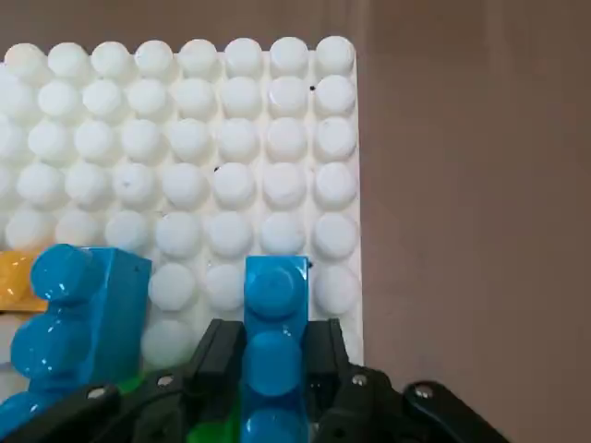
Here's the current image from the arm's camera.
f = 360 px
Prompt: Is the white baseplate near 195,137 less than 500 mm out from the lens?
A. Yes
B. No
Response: A

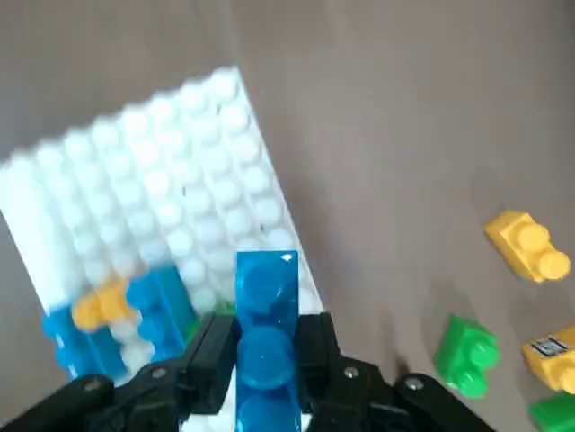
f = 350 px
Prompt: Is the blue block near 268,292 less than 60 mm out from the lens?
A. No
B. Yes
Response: A

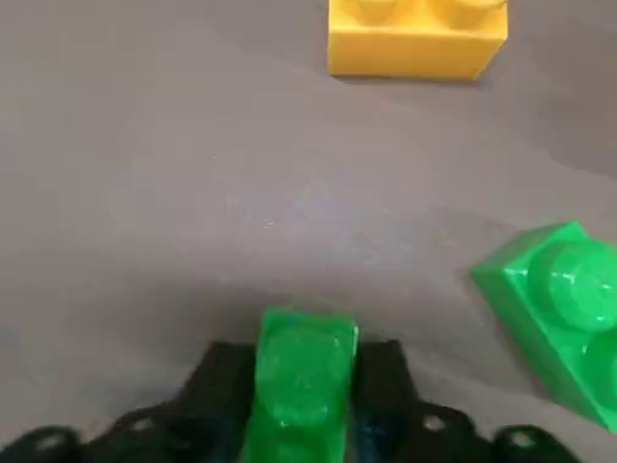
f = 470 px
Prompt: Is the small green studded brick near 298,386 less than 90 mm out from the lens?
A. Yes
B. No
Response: B

